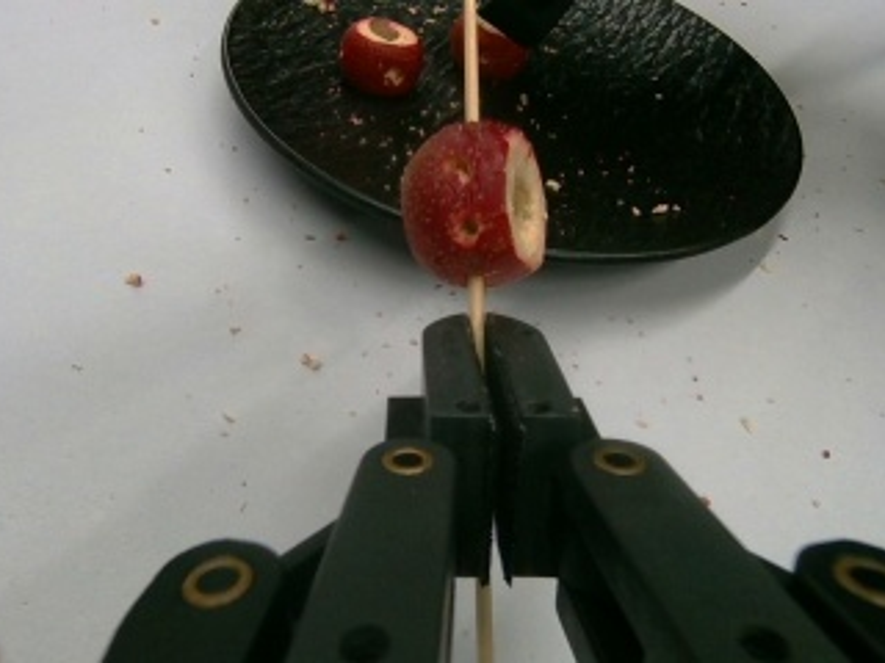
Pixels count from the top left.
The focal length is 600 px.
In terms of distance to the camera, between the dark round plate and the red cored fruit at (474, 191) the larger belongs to the dark round plate.
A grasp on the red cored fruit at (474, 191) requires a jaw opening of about 2.2 cm.
